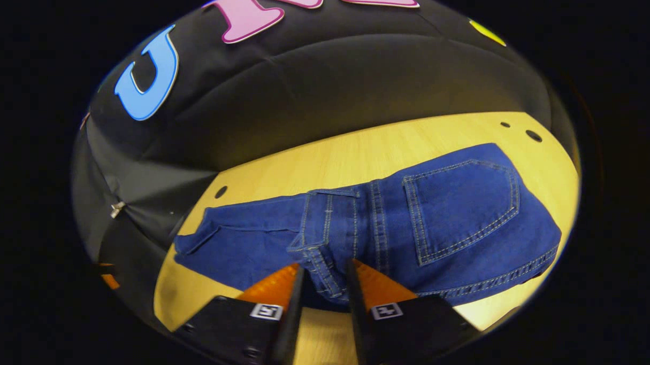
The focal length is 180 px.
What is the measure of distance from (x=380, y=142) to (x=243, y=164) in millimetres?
427

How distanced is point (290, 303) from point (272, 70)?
36.5 centimetres

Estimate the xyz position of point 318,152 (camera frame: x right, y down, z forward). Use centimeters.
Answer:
(-1.7, -8.3, 40.4)

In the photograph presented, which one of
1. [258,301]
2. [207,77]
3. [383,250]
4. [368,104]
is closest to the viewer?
[258,301]

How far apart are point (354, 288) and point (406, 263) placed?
76mm

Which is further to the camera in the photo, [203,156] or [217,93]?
[203,156]

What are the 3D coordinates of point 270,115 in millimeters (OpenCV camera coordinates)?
(-124, -174, 349)

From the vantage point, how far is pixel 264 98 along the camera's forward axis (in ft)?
0.994

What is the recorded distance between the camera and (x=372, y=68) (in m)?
0.251

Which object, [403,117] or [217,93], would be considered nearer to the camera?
[217,93]

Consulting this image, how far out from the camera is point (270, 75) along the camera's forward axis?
252 mm

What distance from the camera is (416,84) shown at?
27.1 cm

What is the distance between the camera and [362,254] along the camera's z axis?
0.513 ft

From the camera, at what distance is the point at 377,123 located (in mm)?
391

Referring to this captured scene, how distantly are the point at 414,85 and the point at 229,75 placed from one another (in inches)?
15.07

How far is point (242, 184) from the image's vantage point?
1.409 ft

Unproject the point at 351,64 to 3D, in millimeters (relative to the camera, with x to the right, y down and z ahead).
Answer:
(50, -250, 243)

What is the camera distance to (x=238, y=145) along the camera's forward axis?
0.434 metres

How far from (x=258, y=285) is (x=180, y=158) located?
60.6 cm

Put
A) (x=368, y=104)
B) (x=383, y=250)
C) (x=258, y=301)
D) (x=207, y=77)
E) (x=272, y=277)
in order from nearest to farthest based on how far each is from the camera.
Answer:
(x=258, y=301)
(x=272, y=277)
(x=383, y=250)
(x=207, y=77)
(x=368, y=104)

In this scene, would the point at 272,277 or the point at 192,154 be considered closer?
the point at 272,277

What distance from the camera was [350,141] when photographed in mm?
387

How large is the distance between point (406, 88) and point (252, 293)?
43.5 centimetres
